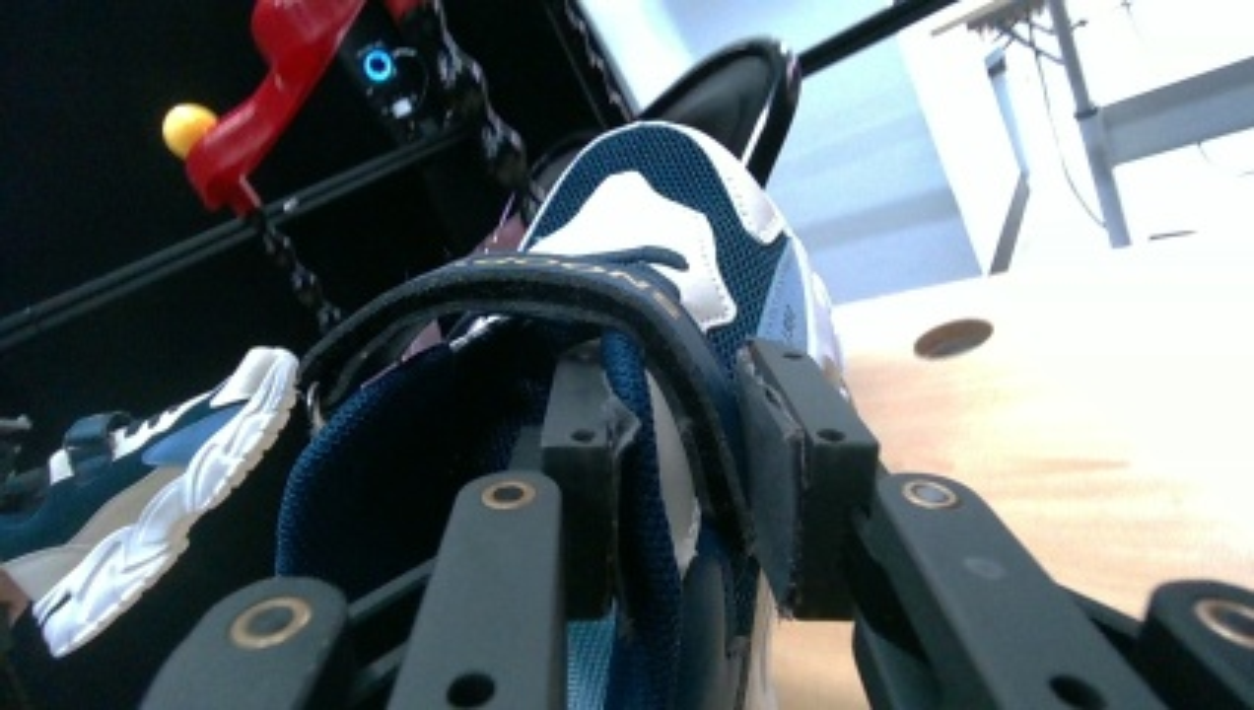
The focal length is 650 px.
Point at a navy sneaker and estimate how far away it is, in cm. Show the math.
Position in the image: (137, 477)
Edge pixels: (75, 423), (193, 521)
Size in the image = √((193 − 75)² + (521 − 423)²) = 153 px
True size ≈ 9.3 cm
Depth = focal length × true size / size in the image = 650 × 9.3 / 153 = 39.5 cm
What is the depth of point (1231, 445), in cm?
25.6
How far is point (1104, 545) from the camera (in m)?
0.245
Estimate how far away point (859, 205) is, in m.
1.714
